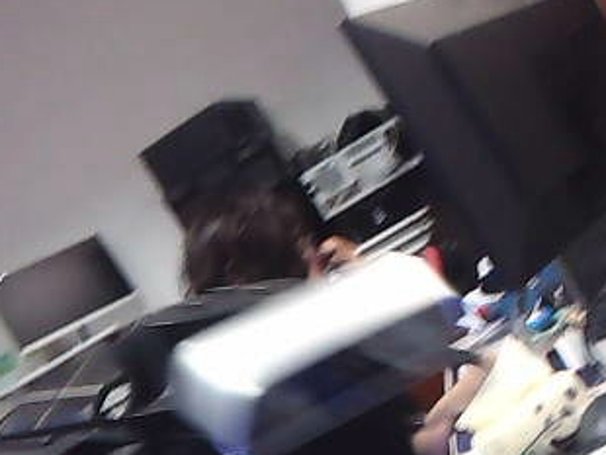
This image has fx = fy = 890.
1. Depth to point <423, 67>, please. Tell me briefly.
Somewhere near 3.0 feet.
2. whether point <569, 276> is farther from the viewer than point <587, 30>
Yes or no?
yes
3. What's the range from the camera to point <6, 211>? Tell me briefly.
11.8 feet or so.
4. Does the gap between the lens and point <229, 375> exceed 0.32 feet? Yes or no?
yes
